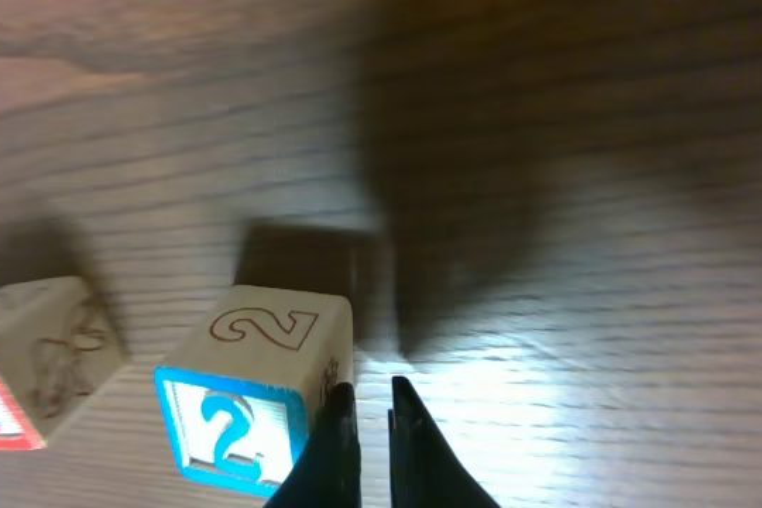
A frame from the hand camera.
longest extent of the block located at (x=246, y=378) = 4.4 centimeters
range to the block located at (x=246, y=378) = 7.8 centimeters
